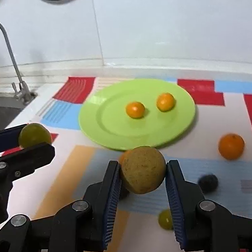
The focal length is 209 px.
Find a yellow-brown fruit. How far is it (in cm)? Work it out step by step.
Pixel: (143, 174)
Opposite edges: (139, 146), (148, 193)
Span in pixels = √((148 - 139)² + (193 - 146)²) = 48 px
True span ≈ 2.7 cm
Distance = focal length · true span / span in pixels = 209 · 2.7 / 48 = 11.8 cm
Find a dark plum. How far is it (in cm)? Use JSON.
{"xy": [208, 182], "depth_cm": 24.1}
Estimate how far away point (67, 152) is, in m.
0.34
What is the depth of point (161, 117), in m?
0.38
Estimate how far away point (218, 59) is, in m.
0.44
